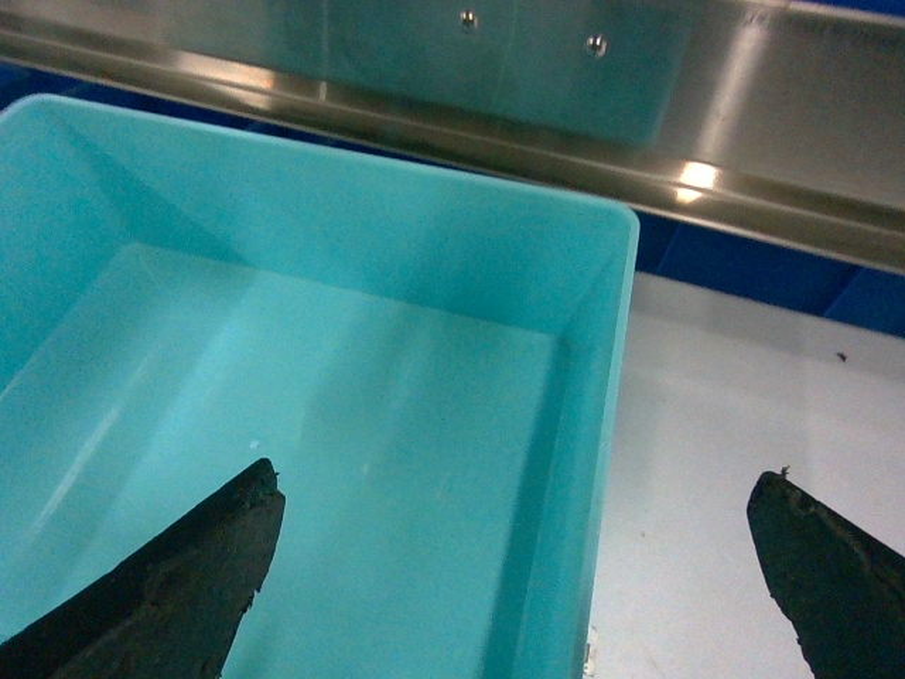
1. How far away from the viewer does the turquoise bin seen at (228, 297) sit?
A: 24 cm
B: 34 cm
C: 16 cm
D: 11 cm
B
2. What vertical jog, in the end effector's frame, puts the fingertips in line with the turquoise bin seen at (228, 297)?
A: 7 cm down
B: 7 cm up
A
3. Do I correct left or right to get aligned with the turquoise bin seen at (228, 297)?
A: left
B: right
A
